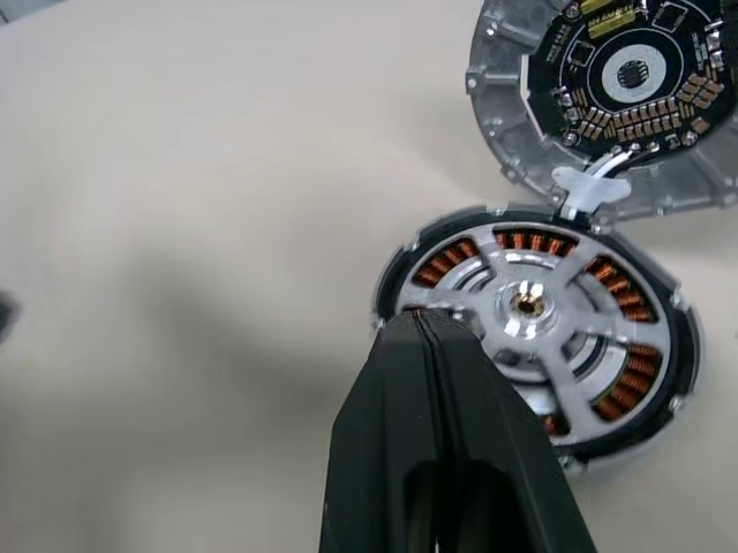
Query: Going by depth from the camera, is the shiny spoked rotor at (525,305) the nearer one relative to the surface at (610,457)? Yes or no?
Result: no
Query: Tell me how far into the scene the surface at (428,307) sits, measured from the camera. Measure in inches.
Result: about 6 in
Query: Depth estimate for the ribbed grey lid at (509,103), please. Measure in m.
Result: about 0.14 m
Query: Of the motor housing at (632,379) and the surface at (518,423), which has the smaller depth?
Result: the surface at (518,423)
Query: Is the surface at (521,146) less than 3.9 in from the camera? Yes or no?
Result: no
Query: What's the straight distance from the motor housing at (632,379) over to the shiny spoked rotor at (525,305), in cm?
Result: about 3 cm
